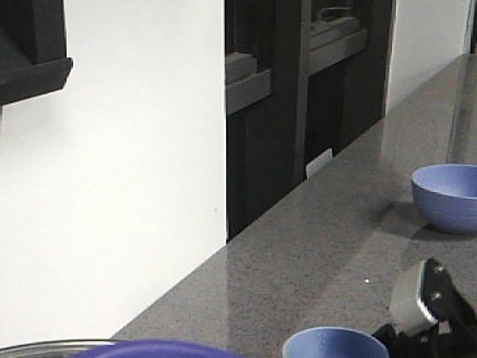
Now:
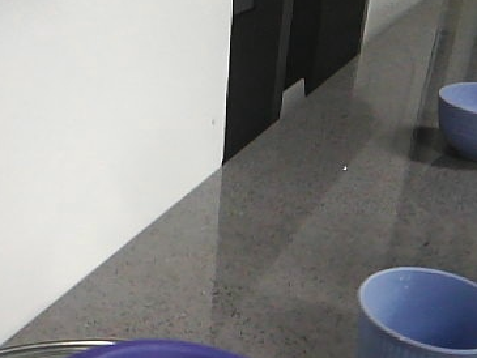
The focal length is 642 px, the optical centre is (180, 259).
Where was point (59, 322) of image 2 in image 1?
out of view
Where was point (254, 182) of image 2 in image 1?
[251, 257]
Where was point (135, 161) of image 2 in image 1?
[145, 248]
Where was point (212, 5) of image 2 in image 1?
[206, 122]
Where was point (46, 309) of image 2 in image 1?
out of view
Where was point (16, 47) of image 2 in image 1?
[46, 179]
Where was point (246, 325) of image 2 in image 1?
out of view
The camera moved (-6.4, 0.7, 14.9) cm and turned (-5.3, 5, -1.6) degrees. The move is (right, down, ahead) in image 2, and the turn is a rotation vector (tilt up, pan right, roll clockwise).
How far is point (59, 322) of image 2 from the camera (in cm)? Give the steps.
In image 1: out of view, so can't triangulate
Depth by eye ≈ 50.7 cm
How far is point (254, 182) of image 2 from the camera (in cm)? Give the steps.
In image 1: (251, 257)
Lens distortion: small
Corrected for the turn = (251, 257) rotated by (5.3, -5, 1.6) degrees = (196, 199)
Parallax in x = 196 − 254 = -58 px
Pixels from centre = 196 − 180 = 16 px
Depth = (focal length × move right − pixels from centre × move ahead) ÷ parallax = (642 × (-6.4) − 16 × 14.9) ÷ (-58) = (-4108.8 − 238.4) ÷ (-58) = -4347.2 ÷ (-58) = 75.0 cm
